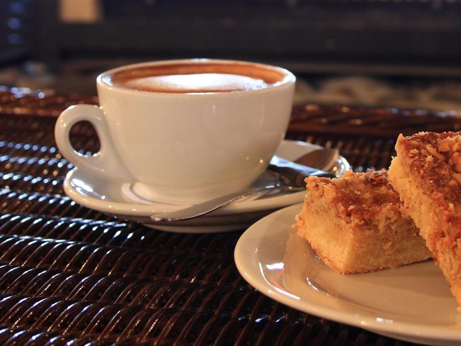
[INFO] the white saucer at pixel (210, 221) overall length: 136 mm.
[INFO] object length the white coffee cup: 118 mm.
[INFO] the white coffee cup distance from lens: 556 mm.
